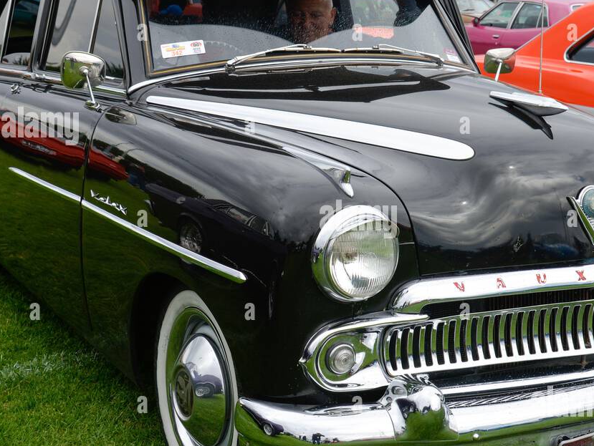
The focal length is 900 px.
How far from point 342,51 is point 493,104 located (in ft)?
2.51

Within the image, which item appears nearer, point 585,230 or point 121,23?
point 585,230

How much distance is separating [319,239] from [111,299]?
1.12m

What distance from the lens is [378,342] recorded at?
2.34 metres

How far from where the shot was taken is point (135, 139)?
9.81 ft

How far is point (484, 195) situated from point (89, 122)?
4.98 feet

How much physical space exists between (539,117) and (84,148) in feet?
5.23

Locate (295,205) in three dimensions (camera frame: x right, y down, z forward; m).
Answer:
(0.00, -0.05, 2.33)

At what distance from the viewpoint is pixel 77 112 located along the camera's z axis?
135 inches

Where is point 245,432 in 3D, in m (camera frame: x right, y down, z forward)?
(-0.13, 0.54, 2.33)

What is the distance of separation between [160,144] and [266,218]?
27.0 inches

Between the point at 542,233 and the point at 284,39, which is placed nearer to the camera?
the point at 542,233

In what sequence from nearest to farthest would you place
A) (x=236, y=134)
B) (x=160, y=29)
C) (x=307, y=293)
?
1. (x=307, y=293)
2. (x=236, y=134)
3. (x=160, y=29)

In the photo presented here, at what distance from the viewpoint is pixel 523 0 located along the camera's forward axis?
14.2 metres

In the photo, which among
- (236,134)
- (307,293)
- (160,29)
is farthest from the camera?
(160,29)

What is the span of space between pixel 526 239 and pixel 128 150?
1.32 metres

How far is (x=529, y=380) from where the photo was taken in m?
2.47

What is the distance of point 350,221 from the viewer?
7.53 feet

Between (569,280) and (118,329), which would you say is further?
(118,329)

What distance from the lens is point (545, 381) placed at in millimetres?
2472

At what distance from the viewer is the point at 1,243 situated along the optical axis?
168 inches

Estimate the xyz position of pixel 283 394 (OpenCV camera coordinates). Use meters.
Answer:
(-0.04, 0.45, 2.32)

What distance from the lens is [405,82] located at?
11.2 feet
